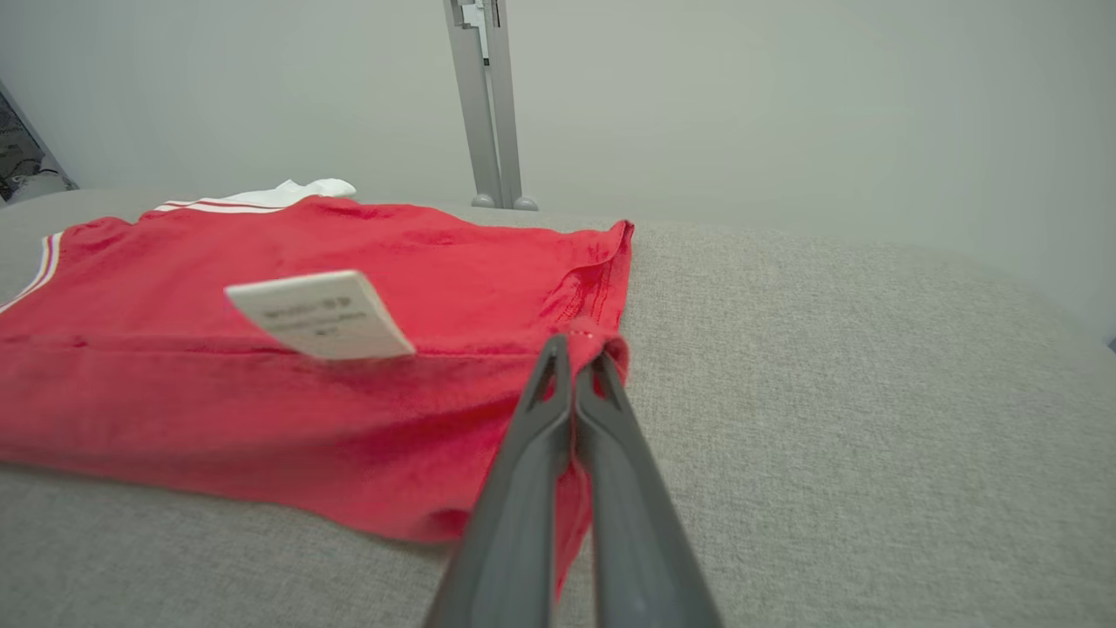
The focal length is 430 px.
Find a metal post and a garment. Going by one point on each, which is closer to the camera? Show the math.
Metal post: at (484, 95), depth ≈ 60.3 cm
Garment: at (262, 392), depth ≈ 17.7 cm
Depths: 17.7 < 60.3
Answer: garment
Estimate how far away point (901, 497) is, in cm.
17.0
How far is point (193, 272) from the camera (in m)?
0.28
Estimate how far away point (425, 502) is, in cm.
15.5
